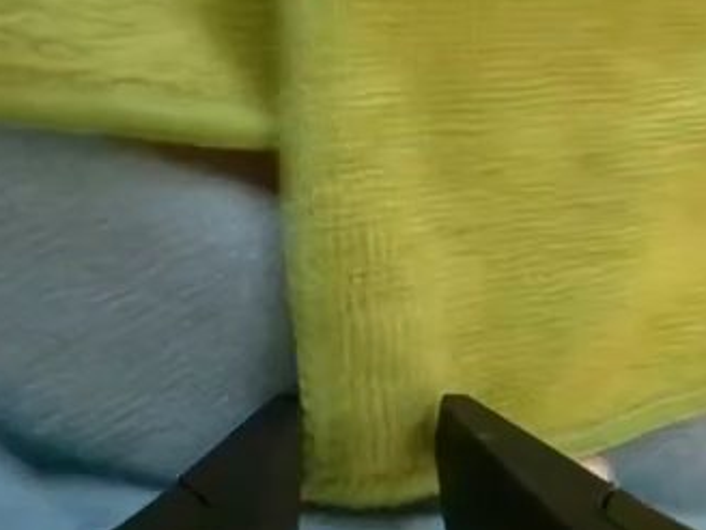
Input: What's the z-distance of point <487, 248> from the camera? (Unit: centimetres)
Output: 11.2cm, roughly.
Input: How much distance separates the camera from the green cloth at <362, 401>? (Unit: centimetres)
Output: The camera is 10.4cm from the green cloth at <362, 401>.
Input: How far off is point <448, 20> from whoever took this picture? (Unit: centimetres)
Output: I'd estimate 10.7cm.
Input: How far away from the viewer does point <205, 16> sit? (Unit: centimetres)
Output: Approximately 9.5cm.
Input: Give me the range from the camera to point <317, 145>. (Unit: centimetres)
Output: That's 9.9cm.
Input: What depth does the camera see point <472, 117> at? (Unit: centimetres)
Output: It's about 11.0cm away.
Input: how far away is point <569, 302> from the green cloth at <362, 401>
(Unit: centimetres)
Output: I'd say 3.9cm.
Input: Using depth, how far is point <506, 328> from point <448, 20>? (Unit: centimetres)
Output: I'd say 4.8cm.
